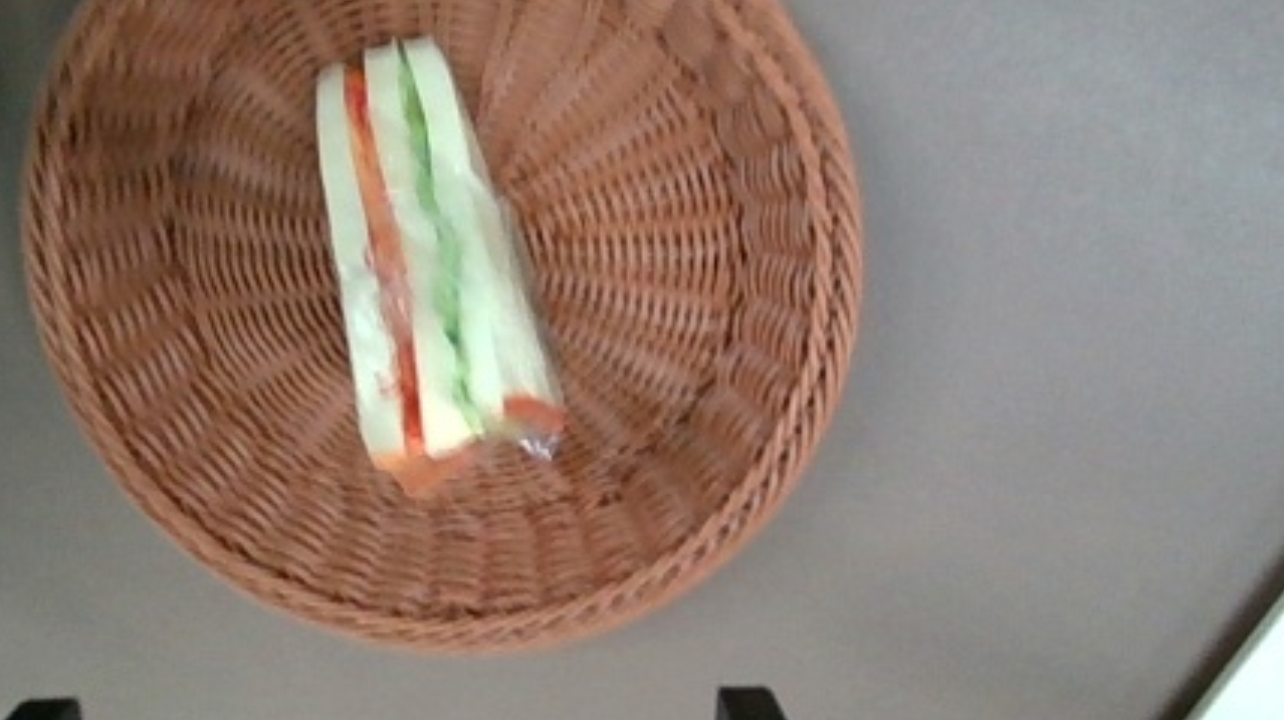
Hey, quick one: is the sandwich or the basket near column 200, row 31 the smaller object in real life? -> the sandwich
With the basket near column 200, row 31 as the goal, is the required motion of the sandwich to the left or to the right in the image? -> left
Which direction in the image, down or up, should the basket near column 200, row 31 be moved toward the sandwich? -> down
